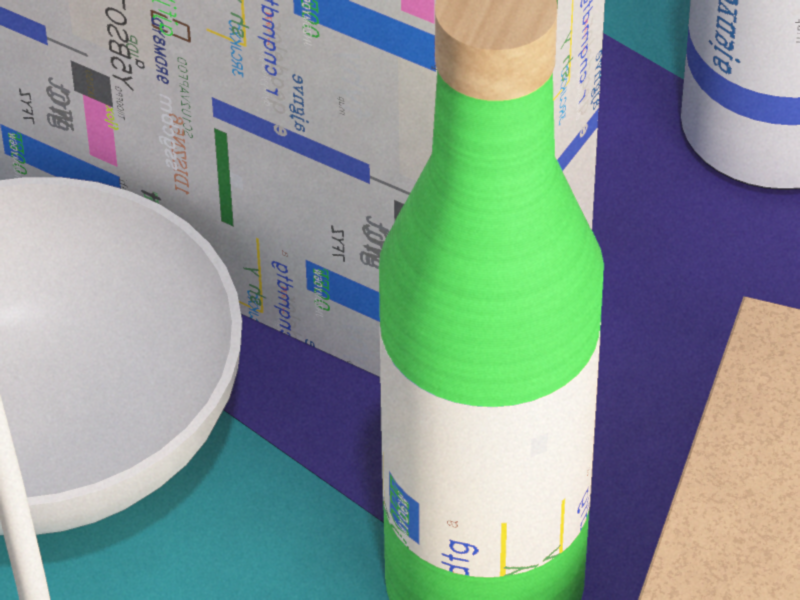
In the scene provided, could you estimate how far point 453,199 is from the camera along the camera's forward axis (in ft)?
2.54

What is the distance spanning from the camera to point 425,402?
0.81 meters

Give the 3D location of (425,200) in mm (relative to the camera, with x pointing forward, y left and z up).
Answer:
(782, -7, 26)

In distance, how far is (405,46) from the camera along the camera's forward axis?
0.85 metres

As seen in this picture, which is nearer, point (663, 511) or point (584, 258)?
point (584, 258)

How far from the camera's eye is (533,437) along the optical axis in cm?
82.0

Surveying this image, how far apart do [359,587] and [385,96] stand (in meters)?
0.15

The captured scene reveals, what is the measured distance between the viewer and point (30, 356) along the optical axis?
96.8 centimetres

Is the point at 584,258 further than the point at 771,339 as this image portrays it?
No

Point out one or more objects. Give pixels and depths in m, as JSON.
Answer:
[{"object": "bottle", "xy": [489, 330], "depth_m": 0.787}]

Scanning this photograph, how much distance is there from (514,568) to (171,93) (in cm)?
18.4

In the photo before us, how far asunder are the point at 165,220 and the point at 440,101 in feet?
0.70

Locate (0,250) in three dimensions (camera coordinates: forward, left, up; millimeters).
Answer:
(972, 128, 16)

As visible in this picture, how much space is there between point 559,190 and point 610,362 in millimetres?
196

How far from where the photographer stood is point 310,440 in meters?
0.95

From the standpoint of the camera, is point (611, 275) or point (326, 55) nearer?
point (326, 55)

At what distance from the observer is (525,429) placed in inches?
32.14

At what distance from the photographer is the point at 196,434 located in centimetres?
89.5
